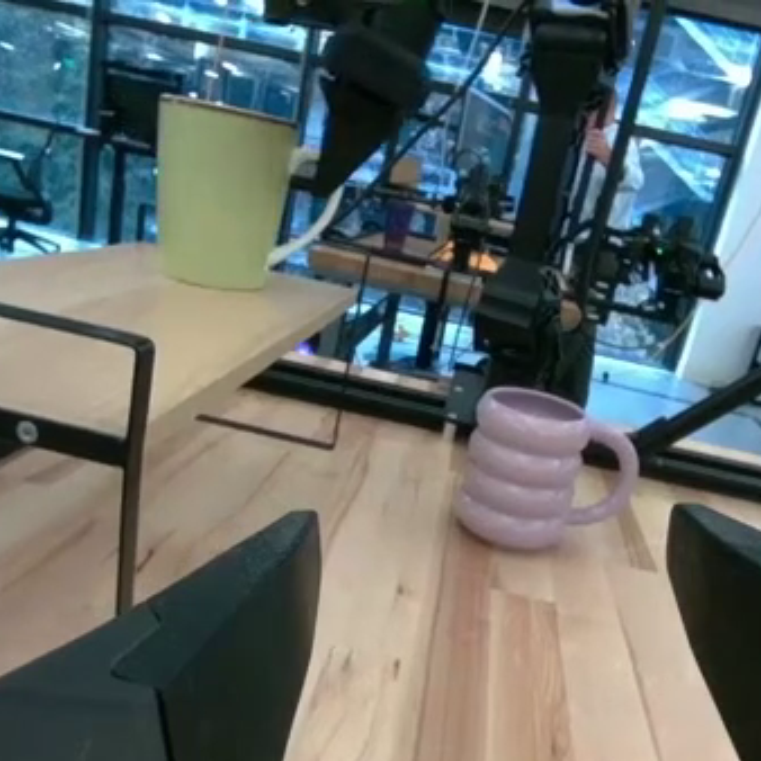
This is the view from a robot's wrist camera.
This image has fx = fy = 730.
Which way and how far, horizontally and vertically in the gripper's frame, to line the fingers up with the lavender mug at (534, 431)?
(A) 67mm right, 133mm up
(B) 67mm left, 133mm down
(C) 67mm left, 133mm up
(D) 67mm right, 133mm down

(D) 67mm right, 133mm down

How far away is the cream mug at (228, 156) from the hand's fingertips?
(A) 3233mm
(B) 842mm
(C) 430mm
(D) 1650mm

(C) 430mm

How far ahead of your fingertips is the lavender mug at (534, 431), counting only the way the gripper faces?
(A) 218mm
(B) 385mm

(B) 385mm

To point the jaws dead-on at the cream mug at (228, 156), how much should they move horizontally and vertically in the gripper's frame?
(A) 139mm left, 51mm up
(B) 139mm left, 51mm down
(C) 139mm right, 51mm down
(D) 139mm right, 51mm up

(A) 139mm left, 51mm up

